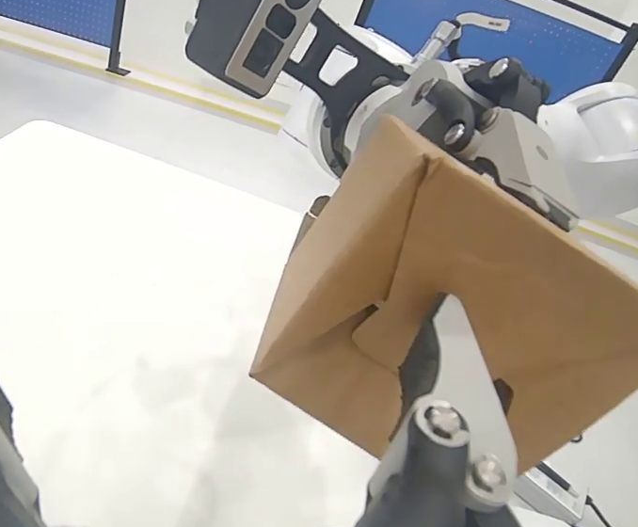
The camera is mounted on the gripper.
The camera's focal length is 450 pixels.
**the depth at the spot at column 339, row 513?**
Maybe 34.8 centimeters.

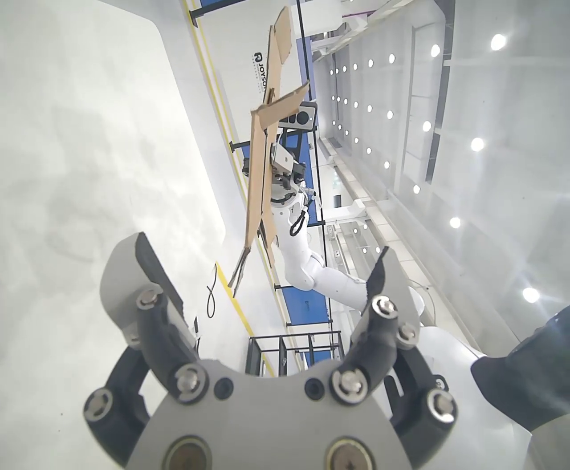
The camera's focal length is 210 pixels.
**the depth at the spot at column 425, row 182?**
Maybe 460.0 centimeters.

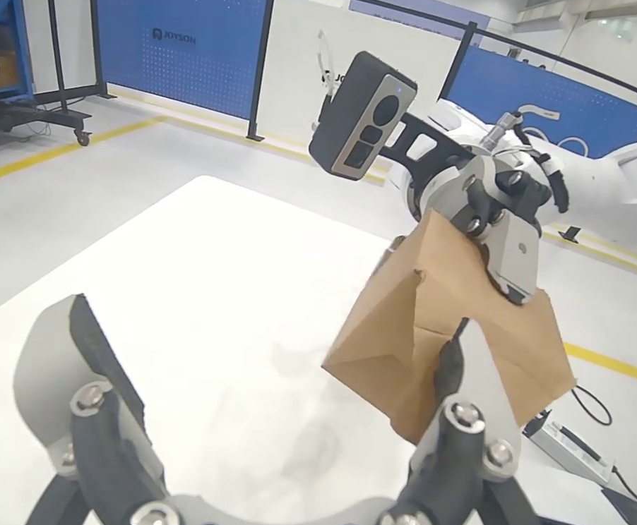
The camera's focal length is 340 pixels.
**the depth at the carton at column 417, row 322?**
Maybe 13.9 centimeters.

